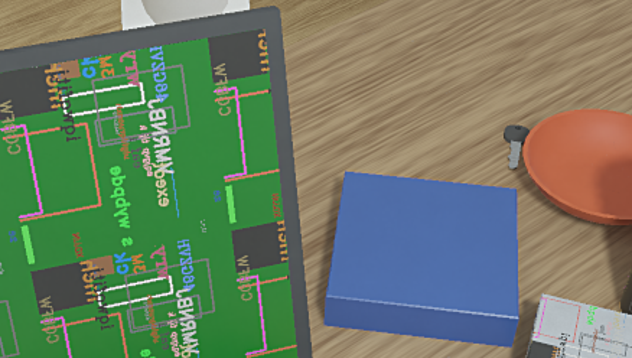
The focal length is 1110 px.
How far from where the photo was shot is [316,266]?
0.712 m

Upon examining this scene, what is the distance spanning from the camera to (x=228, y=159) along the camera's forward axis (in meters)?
0.575

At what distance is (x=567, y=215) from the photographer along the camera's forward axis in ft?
2.480

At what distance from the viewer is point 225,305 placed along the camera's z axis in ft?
1.976

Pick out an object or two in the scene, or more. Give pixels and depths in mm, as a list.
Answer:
- bowl (599, 163): 791 mm
- key (515, 140): 808 mm

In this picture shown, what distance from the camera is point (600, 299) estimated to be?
0.700m

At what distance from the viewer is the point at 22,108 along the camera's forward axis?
0.532m

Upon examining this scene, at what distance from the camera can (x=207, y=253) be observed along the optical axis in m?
0.588
